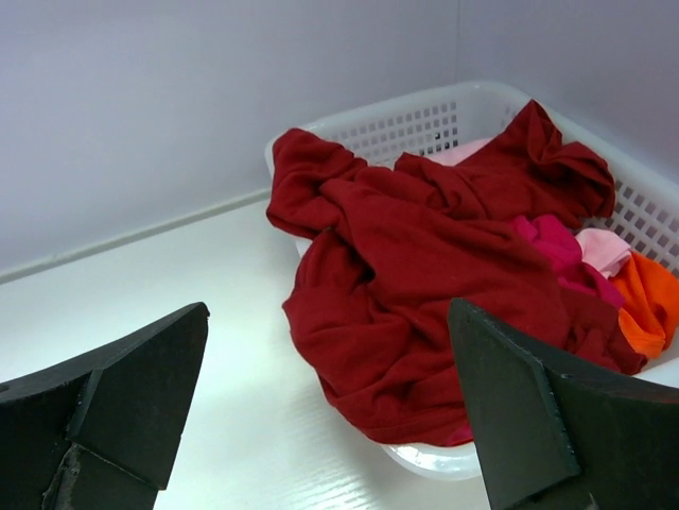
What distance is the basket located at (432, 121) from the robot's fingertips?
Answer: About 36.4 cm from the basket located at (432, 121).
